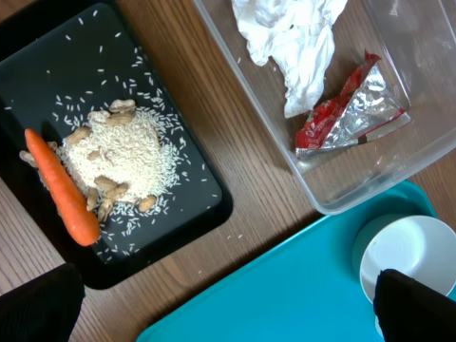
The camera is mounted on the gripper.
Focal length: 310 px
Operator: A point one quarter of the way from the foil wrapper toward the carrot lies on which side of the foil wrapper, left or right?
Robot: left
Operator: Which way would a fan aimed from the carrot at the foil wrapper push the air, right or left as seen by the camera?
Robot: right
